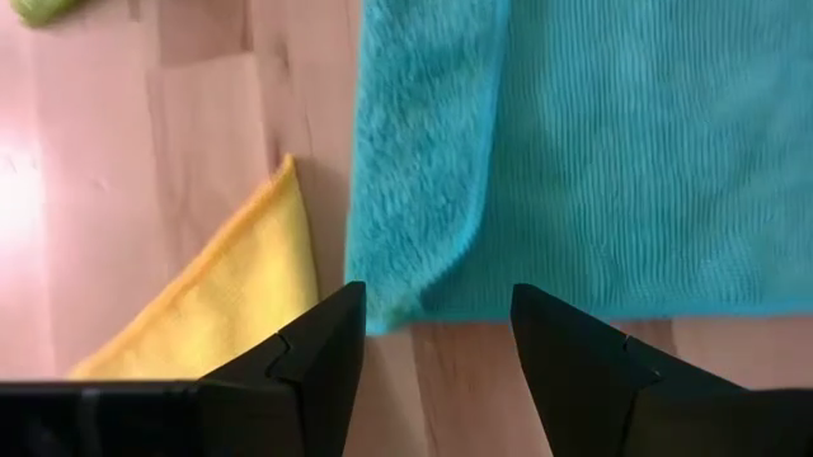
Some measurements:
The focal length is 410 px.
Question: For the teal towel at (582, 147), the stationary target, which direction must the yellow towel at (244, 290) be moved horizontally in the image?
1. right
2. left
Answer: 1.

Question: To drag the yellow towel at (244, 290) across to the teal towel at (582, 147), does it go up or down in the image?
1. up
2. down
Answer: 1.

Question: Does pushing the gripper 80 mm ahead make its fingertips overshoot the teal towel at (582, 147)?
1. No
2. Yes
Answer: 2.

